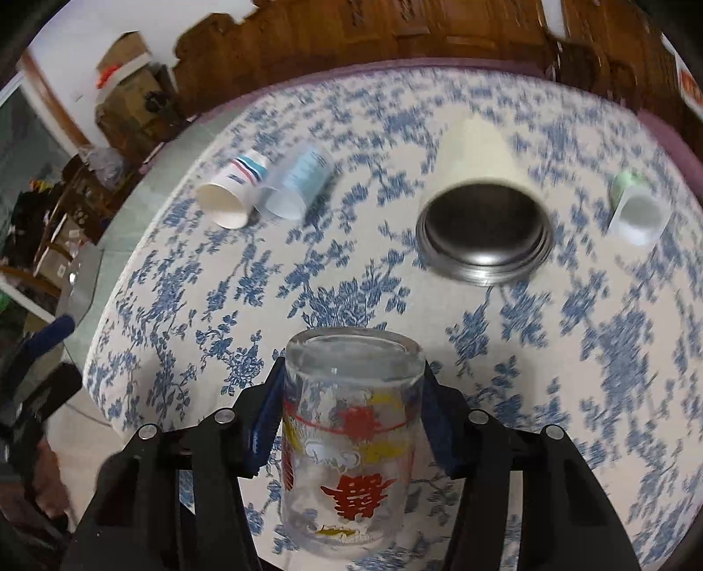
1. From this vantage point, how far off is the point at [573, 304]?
15.7 cm.
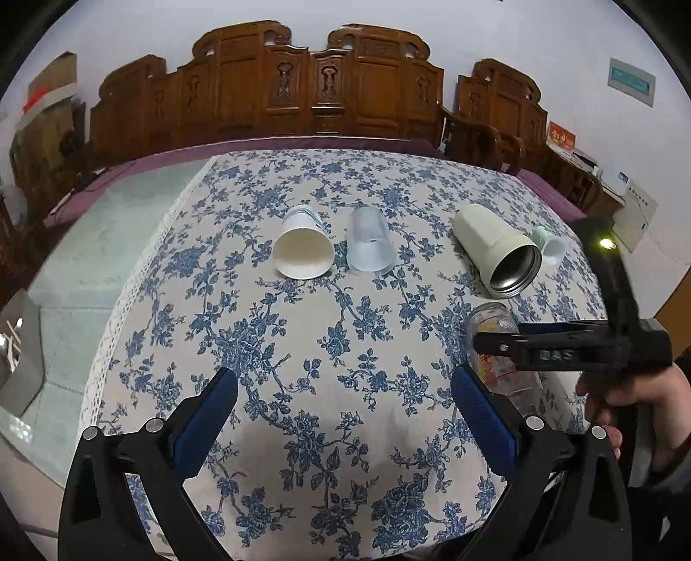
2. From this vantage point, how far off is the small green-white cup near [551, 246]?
37.2 cm.
